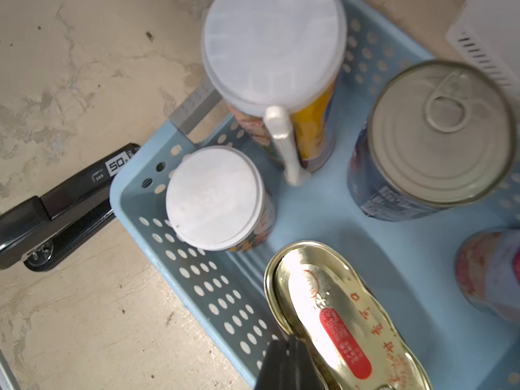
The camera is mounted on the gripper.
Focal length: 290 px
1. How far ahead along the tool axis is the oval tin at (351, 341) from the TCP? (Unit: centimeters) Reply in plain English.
7.0 centimeters from the fingertips.
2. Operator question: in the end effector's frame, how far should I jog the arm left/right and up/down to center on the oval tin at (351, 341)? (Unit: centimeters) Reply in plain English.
Go 4.2 centimeters right and 8.1 centimeters down.
